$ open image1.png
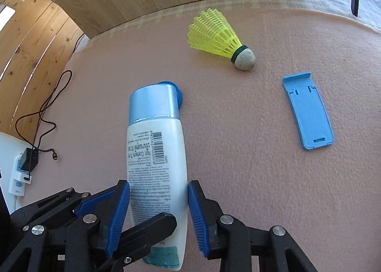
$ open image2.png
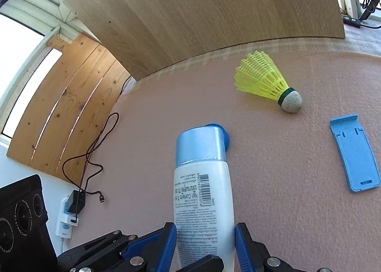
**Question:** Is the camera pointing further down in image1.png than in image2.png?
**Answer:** yes

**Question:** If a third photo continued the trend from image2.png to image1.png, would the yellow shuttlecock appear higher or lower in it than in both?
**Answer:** higher

